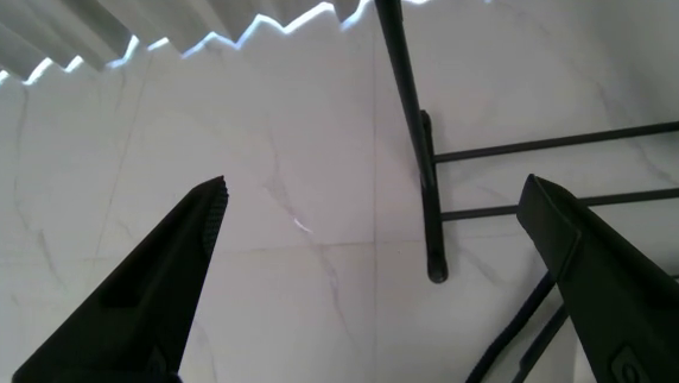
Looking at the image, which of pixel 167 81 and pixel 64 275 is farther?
pixel 167 81

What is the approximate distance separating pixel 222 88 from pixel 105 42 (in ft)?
1.44

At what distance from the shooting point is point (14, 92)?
1.33m

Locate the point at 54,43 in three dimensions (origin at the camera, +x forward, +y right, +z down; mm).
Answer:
(1211, -894, -464)

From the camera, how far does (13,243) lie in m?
1.07

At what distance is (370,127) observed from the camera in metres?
0.94

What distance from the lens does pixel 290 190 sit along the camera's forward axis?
3.019 feet

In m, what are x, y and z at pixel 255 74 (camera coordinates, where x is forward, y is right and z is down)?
(1.093, -0.235, -0.328)

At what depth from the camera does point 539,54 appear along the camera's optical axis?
2.979 feet

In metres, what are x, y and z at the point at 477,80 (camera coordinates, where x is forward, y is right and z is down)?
(0.921, 0.331, -0.264)

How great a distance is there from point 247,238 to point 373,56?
571mm

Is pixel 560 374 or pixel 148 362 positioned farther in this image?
pixel 560 374

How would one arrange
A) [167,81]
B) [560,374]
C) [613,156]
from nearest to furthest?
[560,374], [613,156], [167,81]

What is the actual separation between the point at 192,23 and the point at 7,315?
37.27 inches

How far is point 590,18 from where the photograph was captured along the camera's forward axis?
911 mm

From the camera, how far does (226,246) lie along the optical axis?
88.9cm

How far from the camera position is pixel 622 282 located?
0.15m

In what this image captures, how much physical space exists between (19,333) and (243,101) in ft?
2.66

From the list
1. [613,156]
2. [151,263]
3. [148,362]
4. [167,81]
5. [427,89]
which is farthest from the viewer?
[167,81]

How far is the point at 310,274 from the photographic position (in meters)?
0.82

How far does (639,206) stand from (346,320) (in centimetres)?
60.6

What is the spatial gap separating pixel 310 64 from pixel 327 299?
631 mm
